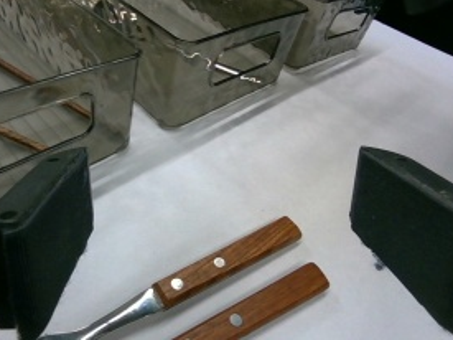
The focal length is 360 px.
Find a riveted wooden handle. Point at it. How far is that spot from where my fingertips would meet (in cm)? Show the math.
Where the fingertips would meet: at (226, 162), depth ~ 11.2 cm
Riveted wooden handle: at (208, 271), depth ~ 18.5 cm
Forward = object depth - fingertip depth = 18.5 - 11.2 = 7.3 cm
Right of the fingertips ~ -0.2 cm
Down from the fingertips ~ 6.1 cm
Total distance = sqrt(forward**2 + right**2 + down**2) = sqrt(7.3**2 + (-0.2)**2 + 6.1**2) = 9.5 cm
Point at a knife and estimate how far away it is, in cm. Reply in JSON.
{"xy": [234, 258], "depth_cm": 19.4}
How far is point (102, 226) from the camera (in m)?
0.20
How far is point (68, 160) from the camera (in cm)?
8.7
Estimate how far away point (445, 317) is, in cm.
6.9
